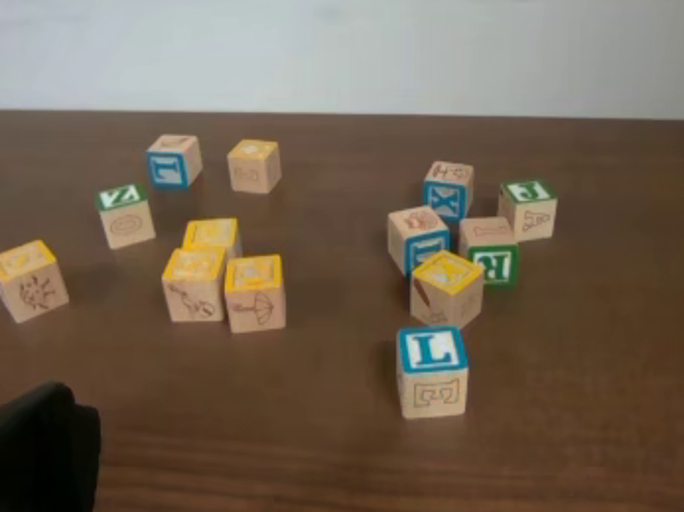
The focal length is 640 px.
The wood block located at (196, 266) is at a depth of 0.363 meters.
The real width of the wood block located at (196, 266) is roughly 0.032 meters.
